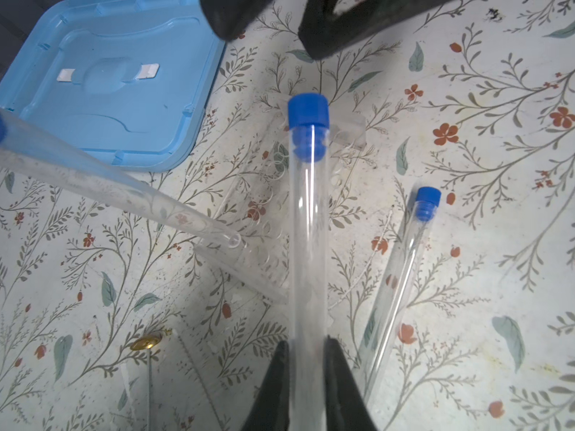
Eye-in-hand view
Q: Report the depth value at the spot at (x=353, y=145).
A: 7.9 inches
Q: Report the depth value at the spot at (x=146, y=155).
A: 10.4 inches
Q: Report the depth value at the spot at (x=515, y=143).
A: 6.4 inches
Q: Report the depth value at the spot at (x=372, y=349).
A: 6.1 inches
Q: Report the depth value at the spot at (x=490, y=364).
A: 5.3 inches
